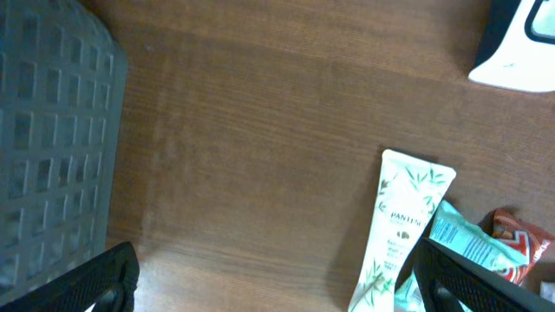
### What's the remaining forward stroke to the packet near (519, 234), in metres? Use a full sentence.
Depth-wise, along the approach, the packet near (519, 234) lies in front of the fingers by 0.156 metres.

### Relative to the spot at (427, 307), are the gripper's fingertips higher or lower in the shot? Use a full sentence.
The gripper's fingertips are higher in the shot.

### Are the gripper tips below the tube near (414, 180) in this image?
Yes.

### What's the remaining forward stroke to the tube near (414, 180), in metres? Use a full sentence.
Depth-wise, along the approach, the tube near (414, 180) lies in front of the fingers by 0.185 metres.

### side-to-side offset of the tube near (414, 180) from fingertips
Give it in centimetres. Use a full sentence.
Lining my fingers up with the tube near (414, 180) takes a sideways move of 14.5 centimetres right.

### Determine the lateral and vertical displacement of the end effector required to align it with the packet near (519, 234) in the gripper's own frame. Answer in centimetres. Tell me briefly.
It's 25.3 centimetres right and 13.0 centimetres down.

